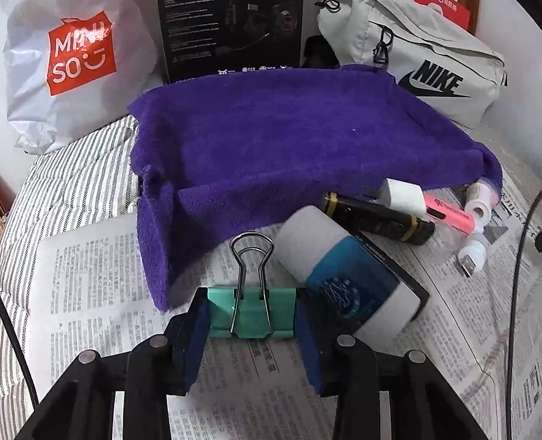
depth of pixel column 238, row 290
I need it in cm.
10.4 centimetres or so.
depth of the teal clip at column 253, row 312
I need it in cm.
10.2 centimetres or so.
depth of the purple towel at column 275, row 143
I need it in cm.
21.0 centimetres or so.
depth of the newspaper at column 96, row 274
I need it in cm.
12.5 centimetres or so.
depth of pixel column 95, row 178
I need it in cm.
18.8 centimetres or so.
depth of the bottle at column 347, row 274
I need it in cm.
10.2 centimetres or so.
